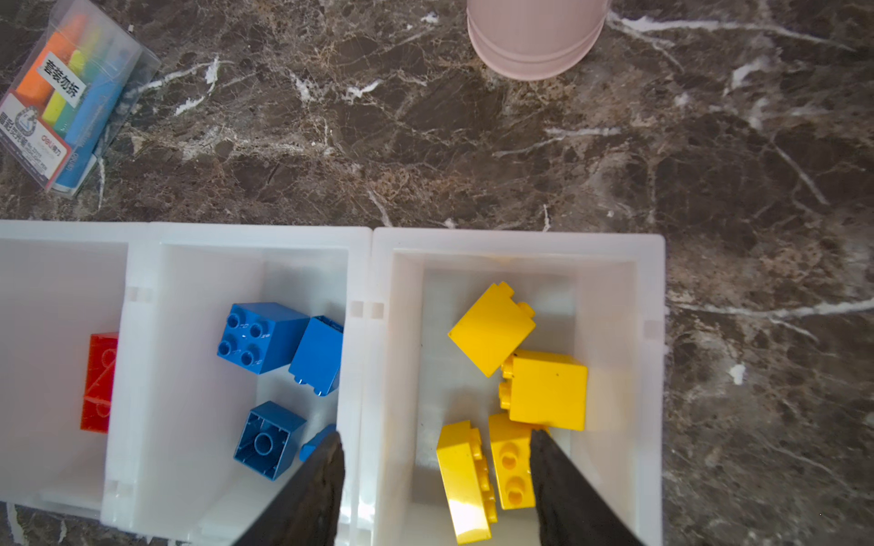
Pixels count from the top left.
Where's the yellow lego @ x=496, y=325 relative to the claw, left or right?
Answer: right
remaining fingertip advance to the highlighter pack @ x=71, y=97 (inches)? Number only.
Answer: 8.8
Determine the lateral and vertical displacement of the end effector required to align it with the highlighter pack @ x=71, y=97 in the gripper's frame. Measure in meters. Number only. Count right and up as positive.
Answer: [-0.293, 0.095]
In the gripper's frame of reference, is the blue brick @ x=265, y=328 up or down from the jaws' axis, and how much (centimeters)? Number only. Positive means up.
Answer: -2.2
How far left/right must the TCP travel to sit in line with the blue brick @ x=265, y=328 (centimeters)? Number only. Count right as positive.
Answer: -9.9
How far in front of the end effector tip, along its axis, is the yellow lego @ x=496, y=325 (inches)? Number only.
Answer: 3.1
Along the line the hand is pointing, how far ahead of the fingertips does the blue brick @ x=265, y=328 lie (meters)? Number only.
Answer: 0.088
